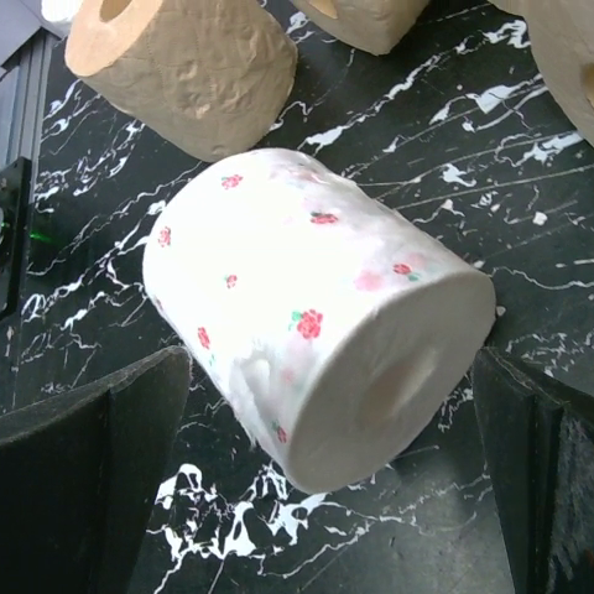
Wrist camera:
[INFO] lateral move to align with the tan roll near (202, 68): Left by 3 inches
